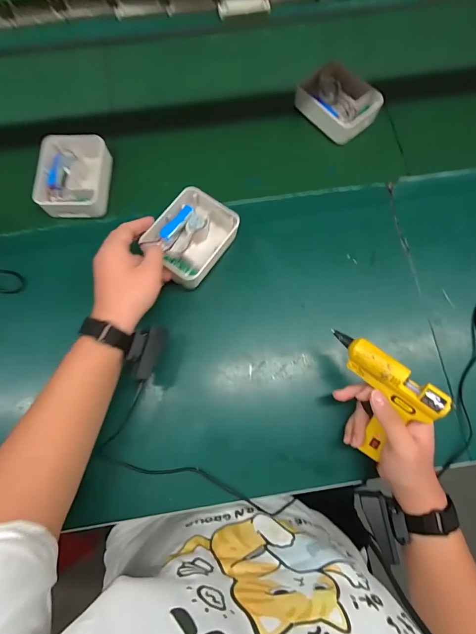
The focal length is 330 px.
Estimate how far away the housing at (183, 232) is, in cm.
48.9
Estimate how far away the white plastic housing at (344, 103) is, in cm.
57.5
